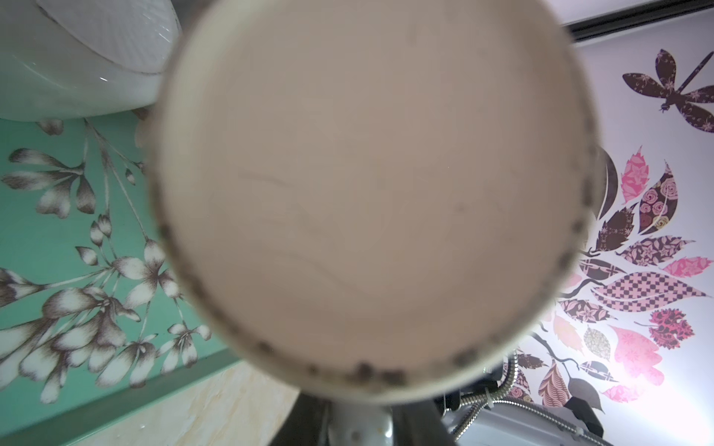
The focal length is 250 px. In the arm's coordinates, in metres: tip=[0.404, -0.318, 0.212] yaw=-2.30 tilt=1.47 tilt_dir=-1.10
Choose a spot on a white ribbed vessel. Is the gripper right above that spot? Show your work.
White ribbed vessel: at (77, 58)
Going straight down, the gripper lands at: (11, 382)
Gap right in the image ≈ -0.096 m (measured parallel to the ground, though from here the point appears right of the landing spot)
Gap up in the image ≈ 0.089 m
Image right, in the arm's axes = (cos(yaw), sin(yaw)) = (cos(-2.30), sin(-2.30)) = (-0.666, -0.746)
Image up, in the arm's axes = (-sin(yaw), cos(yaw)) = (0.746, -0.666)
Move = gap right × image right + gap up × image up = -0.096 × (-0.666, -0.746) + 0.089 × (0.746, -0.666) = (0.130, 0.012) m
Target = tip + move = (0.404, -0.318) + (0.130, 0.012) = (0.534, -0.306) m
Length of the move = √(0.130² + 0.012²) = 0.131 m
Lined up (within 0.02 m)? 0.131 ≥ 0.02, so no
